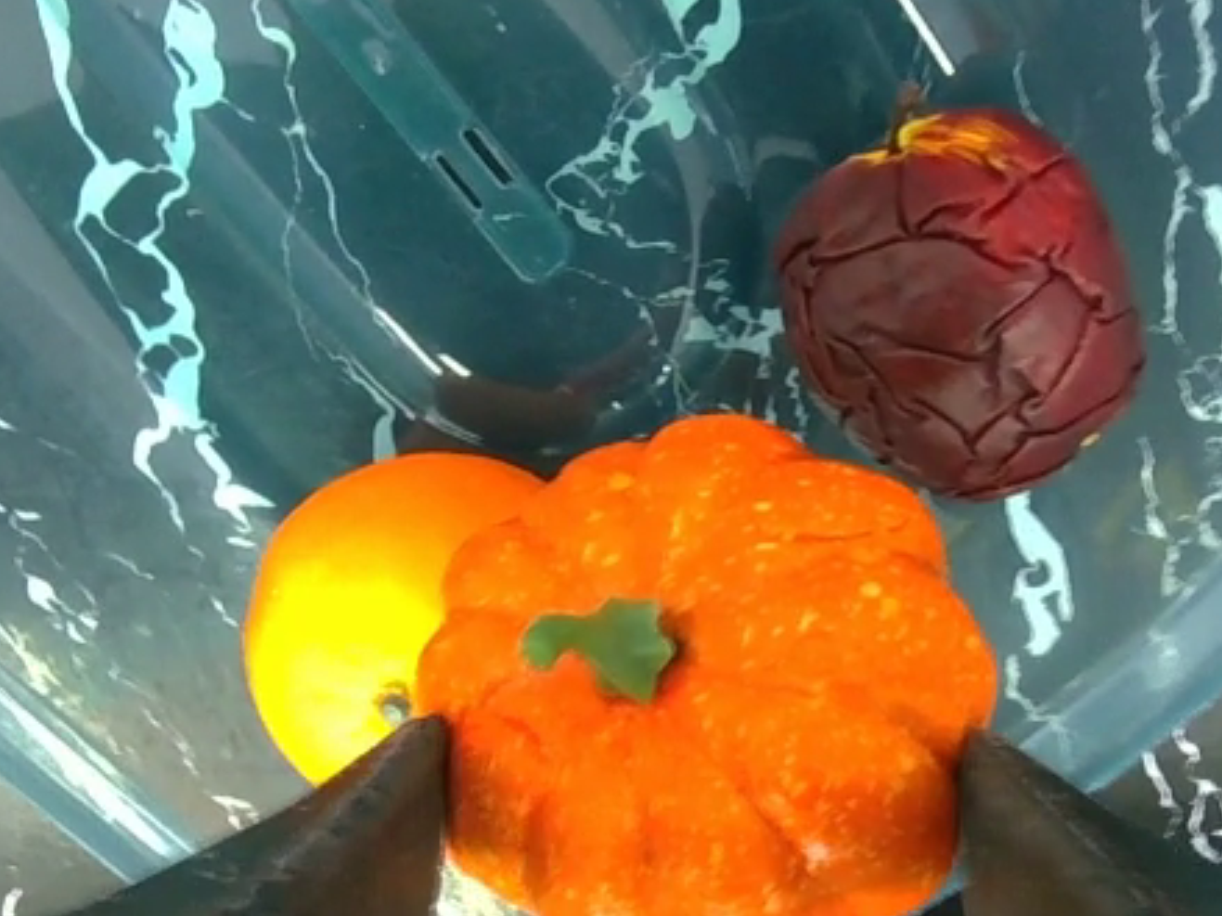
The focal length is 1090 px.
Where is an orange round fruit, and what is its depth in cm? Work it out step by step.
Pixel: (332, 599)
Endpoints: (276, 744), (443, 448)
Apparent size = sqrt((443 - 276)**2 + (744 - 448)**2) = 340 px
Physical size ~ 6.5 cm
Depth = focal length * physical size / apparent size = 1090 * 6.5 / 340 = 20.8 cm
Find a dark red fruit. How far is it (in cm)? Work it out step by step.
Pixel: (958, 293)
Endpoints: (859, 155), (1073, 454)
Apparent size = sqrt((1073 - 859)**2 + (454 - 155)**2) = 368 px
Physical size ~ 6.2 cm
Depth = focal length * physical size / apparent size = 1090 * 6.2 / 368 = 18.4 cm
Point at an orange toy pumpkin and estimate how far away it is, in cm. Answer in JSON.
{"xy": [708, 683], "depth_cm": 13.4}
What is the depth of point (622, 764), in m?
0.13
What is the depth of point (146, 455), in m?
0.25
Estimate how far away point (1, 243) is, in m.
0.24
